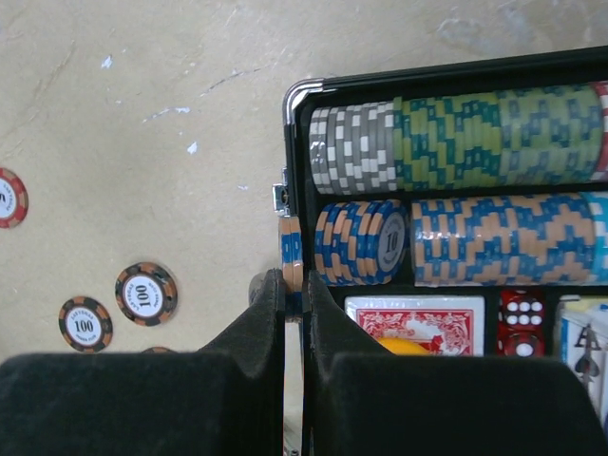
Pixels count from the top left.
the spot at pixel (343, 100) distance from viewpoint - 18.5 cm.
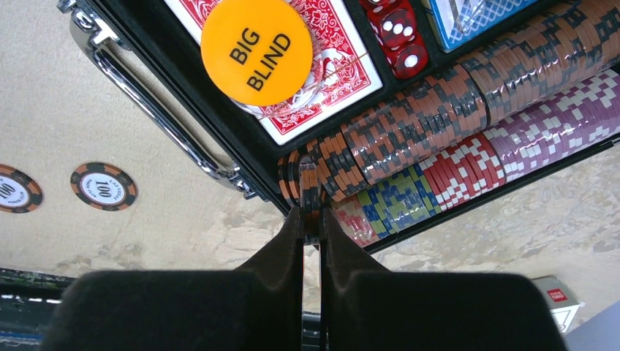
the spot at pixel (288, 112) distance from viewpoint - 16.4 cm.
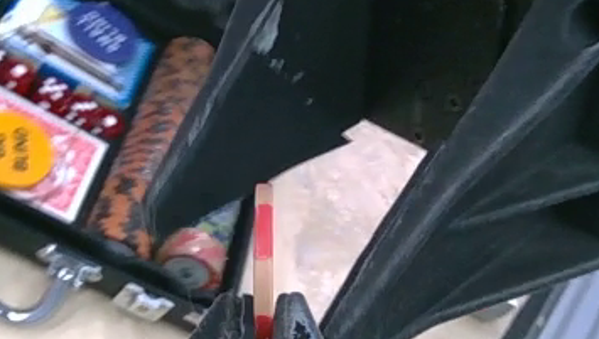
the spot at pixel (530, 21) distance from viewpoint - 13.2 cm.
